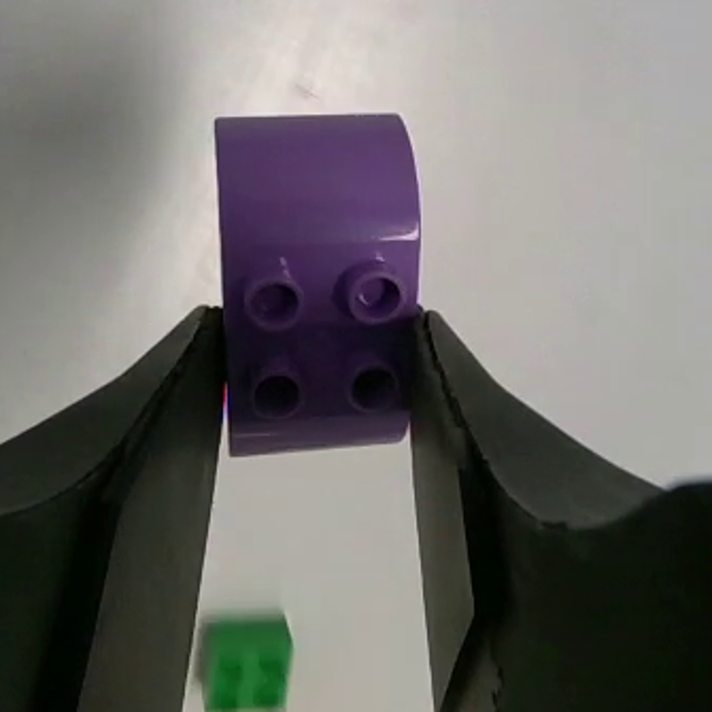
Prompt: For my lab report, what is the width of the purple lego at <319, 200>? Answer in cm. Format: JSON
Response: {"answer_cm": 3.1}

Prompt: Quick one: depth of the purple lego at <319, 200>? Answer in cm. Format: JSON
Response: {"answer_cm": 13.1}

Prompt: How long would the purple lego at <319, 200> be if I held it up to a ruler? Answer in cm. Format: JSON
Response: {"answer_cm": 5.6}

